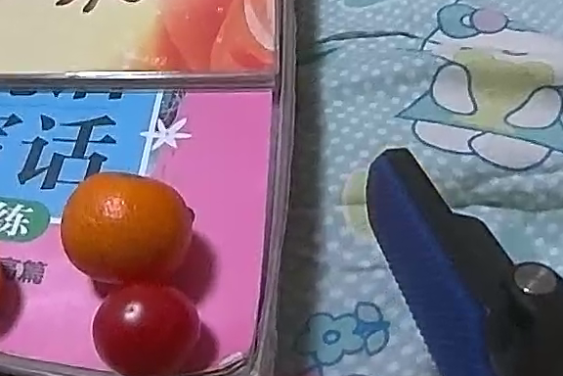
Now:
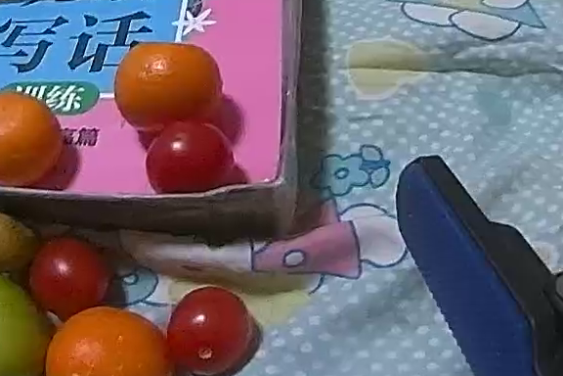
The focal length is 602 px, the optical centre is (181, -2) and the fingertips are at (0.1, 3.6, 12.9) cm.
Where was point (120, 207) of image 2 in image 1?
out of view
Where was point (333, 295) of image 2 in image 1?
out of view
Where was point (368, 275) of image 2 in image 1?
out of view
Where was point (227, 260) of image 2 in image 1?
out of view
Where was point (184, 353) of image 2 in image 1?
out of view
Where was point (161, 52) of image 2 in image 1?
[119, 188]
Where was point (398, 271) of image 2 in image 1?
out of view
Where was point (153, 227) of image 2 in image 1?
out of view
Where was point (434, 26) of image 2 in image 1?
[451, 154]
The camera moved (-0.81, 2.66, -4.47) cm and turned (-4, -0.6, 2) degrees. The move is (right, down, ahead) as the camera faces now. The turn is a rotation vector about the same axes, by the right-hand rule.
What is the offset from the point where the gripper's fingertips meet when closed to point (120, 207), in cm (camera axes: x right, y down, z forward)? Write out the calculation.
Same point in image 1: out of view, so can't triangulate
Estimated depth ≈ 18.7 cm
Right of the camera ≈ -2.0 cm
Down from the camera ≈ 6.8 cm
From the fingertips = (right, down, depth) - fingertips = (-2.0, 6.8, 18.7) - (0.1, 3.6, 12.9) = (-2.1, 3.2, 5.8) cm
Between the fingers? no
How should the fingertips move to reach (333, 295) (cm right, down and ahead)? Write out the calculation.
Same point in image 1: out of view, so can't triangulate
Estimated depth ≈ 17.3 cm
Right of the camera ≈ 4.9 cm
Down from the camera ≈ 9.6 cm
From the fingertips = (right, down, depth) - fingertips = (4.9, 9.6, 17.3) - (0.1, 3.6, 12.9) = (4.8, 6.0, 4.4) cm
Between the fingers? no
